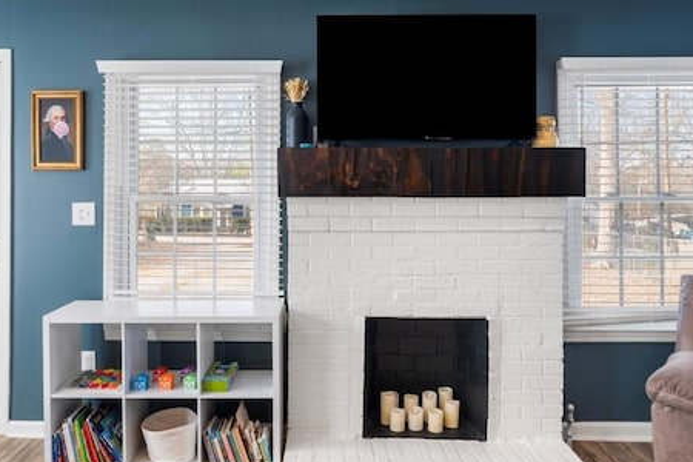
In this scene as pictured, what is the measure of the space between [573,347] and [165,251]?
7.20ft

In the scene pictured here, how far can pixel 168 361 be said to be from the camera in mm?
2925

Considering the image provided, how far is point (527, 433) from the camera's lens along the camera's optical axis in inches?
107

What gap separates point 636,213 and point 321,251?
1.69m

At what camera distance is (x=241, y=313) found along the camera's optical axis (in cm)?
254

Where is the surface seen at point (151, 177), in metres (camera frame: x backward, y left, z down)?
(-2.87, 1.03, -0.28)

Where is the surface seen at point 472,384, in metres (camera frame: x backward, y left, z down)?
(-2.81, -0.62, 0.75)

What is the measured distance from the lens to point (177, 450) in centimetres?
253

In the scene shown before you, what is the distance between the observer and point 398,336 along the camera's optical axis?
2.84m

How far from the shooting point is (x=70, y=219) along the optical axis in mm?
2859

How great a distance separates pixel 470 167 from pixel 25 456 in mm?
2546

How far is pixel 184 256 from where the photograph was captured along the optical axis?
2.90 m

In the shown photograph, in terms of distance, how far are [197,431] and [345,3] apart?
7.30 feet

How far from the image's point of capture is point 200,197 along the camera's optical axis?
2.87 m

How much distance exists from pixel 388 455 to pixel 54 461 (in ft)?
4.96

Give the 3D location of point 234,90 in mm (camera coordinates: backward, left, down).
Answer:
(-2840, 584, -737)

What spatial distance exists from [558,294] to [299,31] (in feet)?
6.05

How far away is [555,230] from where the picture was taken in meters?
2.68
